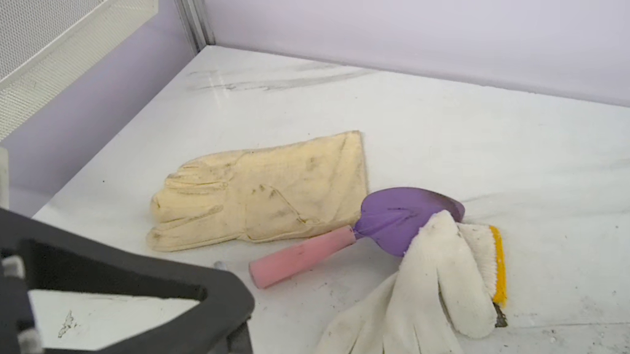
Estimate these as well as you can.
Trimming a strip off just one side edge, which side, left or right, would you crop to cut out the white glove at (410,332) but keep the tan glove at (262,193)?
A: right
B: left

A

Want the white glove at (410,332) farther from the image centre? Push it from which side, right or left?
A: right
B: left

B

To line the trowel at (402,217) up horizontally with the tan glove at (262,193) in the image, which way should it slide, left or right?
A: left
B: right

A

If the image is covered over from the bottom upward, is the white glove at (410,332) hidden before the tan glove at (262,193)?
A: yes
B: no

A

